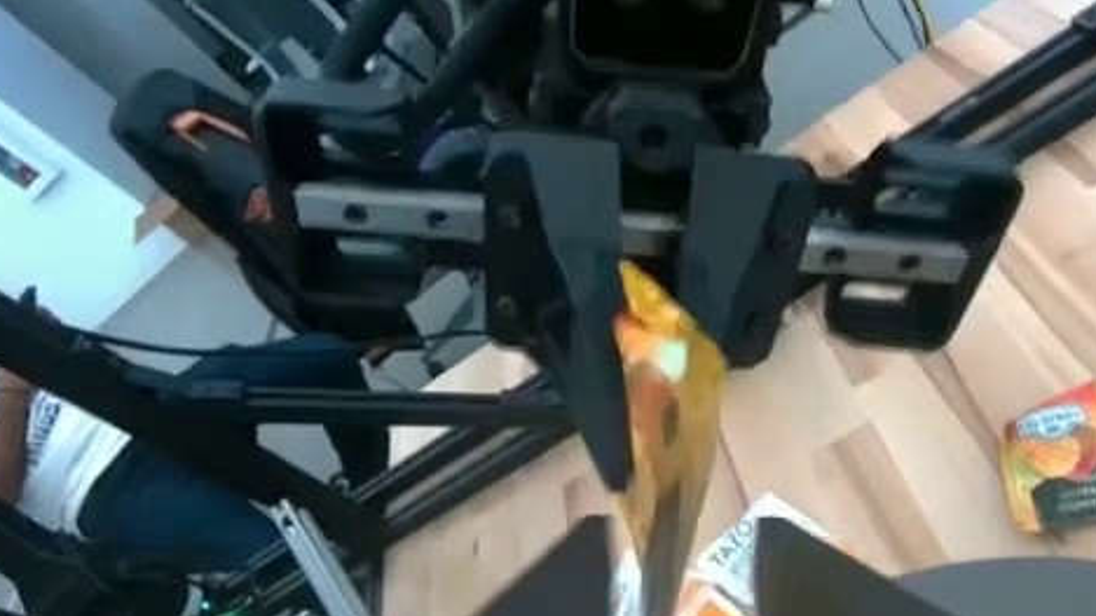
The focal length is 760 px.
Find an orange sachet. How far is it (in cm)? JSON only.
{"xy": [1078, 476], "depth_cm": 38.0}
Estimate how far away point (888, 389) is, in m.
0.479
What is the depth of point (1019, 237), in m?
0.483
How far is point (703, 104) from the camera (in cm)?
19.0
